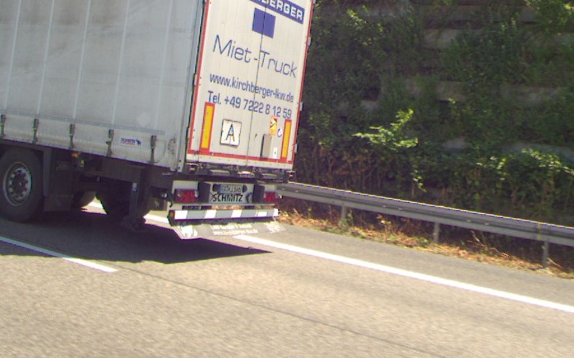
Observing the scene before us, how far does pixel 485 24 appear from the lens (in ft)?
53.0

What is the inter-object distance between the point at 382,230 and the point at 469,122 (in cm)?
316

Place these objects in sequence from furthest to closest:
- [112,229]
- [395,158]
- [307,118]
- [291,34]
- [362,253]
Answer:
1. [395,158]
2. [362,253]
3. [112,229]
4. [307,118]
5. [291,34]

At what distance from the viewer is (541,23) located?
1544 centimetres

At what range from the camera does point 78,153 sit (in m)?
8.76

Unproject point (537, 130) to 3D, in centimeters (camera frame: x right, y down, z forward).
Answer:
(559, -105, 1517)

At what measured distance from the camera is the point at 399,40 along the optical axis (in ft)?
55.8

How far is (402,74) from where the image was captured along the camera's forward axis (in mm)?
17382

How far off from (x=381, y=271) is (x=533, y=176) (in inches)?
227

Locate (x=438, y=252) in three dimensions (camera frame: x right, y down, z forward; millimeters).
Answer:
(2702, 1262, 12271)

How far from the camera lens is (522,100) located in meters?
15.4

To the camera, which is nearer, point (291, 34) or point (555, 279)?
point (291, 34)

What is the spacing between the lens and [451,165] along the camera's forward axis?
1518 cm

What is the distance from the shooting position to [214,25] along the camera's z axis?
767 centimetres

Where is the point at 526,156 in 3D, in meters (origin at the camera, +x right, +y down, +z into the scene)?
(5.10, -0.47, 14.54)

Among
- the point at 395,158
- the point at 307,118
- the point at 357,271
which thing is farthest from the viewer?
the point at 395,158

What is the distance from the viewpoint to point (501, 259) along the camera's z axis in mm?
13390

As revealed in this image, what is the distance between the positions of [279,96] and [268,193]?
1963 millimetres

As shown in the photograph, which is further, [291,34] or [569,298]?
[569,298]

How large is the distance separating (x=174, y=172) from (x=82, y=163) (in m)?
1.25

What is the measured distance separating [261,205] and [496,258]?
23.3ft

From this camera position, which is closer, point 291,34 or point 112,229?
point 291,34

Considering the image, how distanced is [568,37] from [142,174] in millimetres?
10843
